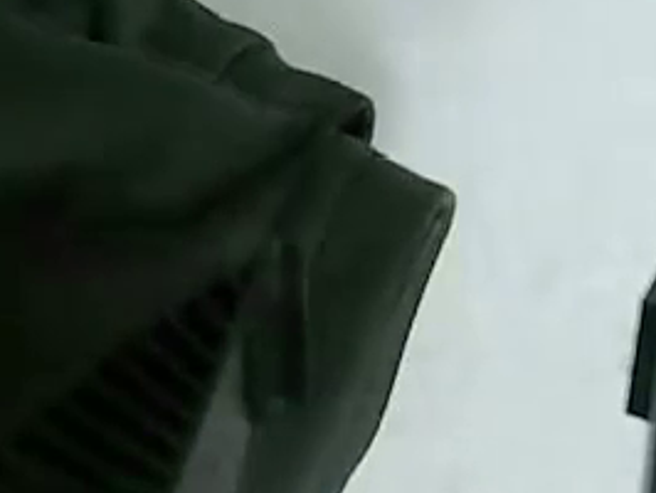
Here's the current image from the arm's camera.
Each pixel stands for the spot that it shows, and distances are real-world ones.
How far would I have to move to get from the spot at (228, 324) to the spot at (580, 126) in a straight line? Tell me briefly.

Close to 8.1 centimeters.

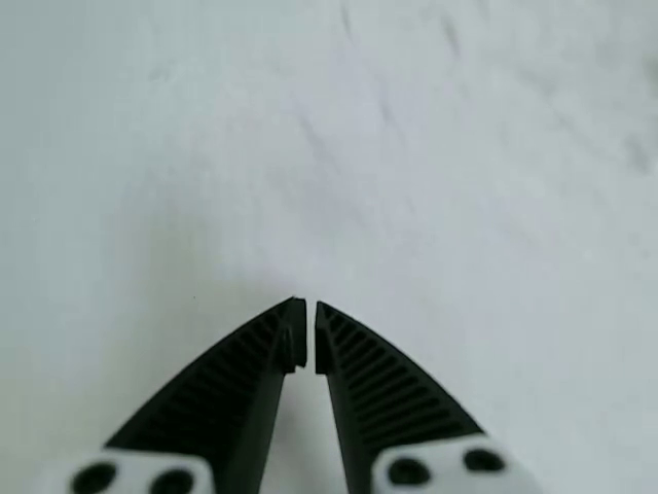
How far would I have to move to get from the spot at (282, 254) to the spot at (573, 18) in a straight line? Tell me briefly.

Close to 13.5 centimeters.

